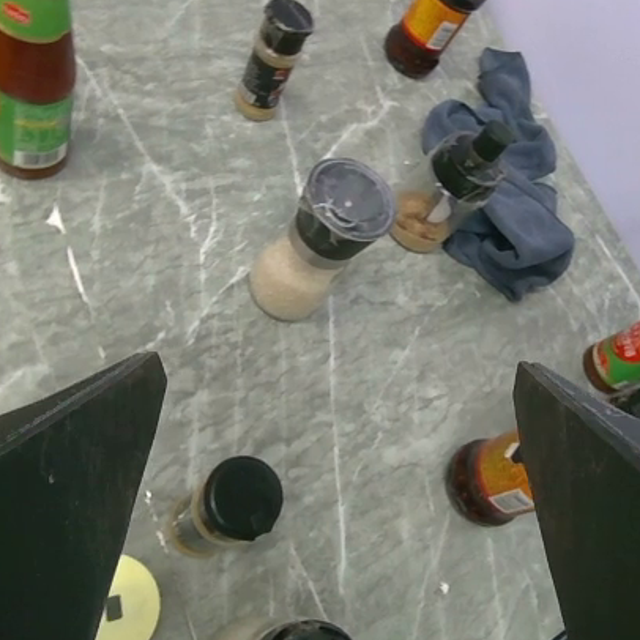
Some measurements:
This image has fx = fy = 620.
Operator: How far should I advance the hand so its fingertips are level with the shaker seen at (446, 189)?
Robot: roughly 31.0 centimetres
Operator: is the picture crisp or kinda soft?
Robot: a bit soft and grainy
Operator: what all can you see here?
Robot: sauce bottles, seasoning shakers, a blue-grey cloth, a round yellow lid-like thing, gripper fingers
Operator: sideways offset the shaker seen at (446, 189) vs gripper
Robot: right 7.1 centimetres
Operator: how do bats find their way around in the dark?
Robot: most bats use echolocation, making high-pitched sounds and listening for the echoes.
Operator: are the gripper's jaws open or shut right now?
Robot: open
